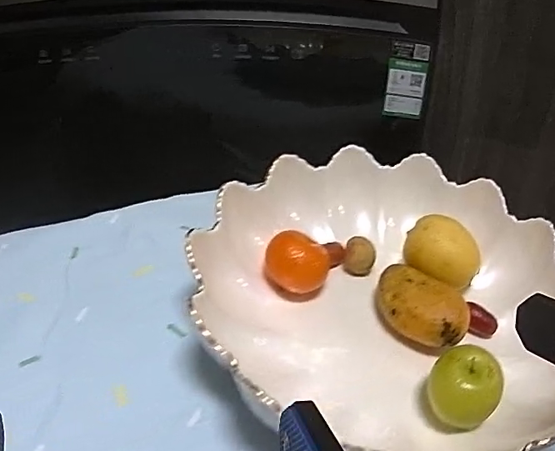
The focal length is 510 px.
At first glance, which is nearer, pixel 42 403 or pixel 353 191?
pixel 42 403

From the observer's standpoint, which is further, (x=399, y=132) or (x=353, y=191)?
(x=399, y=132)

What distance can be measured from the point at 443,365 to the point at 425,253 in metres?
0.097

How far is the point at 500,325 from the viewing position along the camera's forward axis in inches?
14.03

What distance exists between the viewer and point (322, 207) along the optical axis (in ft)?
1.353

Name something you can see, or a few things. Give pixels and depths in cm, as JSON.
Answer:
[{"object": "lemon", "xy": [442, 248], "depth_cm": 35.3}, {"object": "green apple", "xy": [464, 387], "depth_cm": 26.8}, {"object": "dark dishwasher", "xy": [171, 102], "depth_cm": 53.7}, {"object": "white scalloped bowl", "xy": [322, 368], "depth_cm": 31.9}, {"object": "mango", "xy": [419, 305], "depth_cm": 32.5}]

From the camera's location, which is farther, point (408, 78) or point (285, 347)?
point (408, 78)

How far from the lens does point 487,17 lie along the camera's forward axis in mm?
478

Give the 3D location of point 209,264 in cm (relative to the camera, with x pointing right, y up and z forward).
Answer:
(-4.3, -2.5, 32.1)

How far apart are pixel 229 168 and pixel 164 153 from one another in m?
0.077

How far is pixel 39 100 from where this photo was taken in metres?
0.526

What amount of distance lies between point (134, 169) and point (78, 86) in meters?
0.122

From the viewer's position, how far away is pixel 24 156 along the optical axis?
0.569 m

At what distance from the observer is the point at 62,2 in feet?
1.514

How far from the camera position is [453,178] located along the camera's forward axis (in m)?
0.595

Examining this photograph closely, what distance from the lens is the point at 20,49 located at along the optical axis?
48.7 cm

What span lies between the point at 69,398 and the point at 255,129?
0.365 meters

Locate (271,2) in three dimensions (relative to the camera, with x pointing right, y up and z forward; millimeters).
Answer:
(4, 221, 477)
